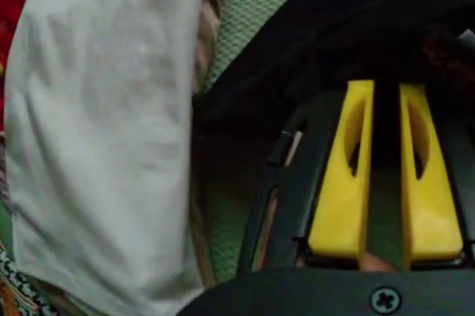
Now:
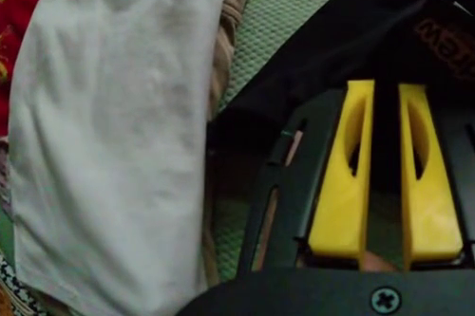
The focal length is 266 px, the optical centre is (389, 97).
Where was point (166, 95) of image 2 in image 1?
[152, 68]
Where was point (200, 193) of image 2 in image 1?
[186, 164]
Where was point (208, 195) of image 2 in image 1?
[196, 169]
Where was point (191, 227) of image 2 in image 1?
[177, 199]
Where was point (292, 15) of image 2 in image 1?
out of view
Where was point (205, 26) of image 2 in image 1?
out of view
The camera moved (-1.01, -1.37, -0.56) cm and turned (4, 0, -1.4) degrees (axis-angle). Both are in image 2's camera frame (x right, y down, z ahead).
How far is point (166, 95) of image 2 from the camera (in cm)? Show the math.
Match in image 1: (152, 68)
Lens distortion: too large to triangulate
Depth ≈ 15.6 cm
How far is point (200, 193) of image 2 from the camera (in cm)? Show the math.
Match in image 1: (186, 164)
Lens distortion: too large to triangulate
Depth ≈ 15.1 cm
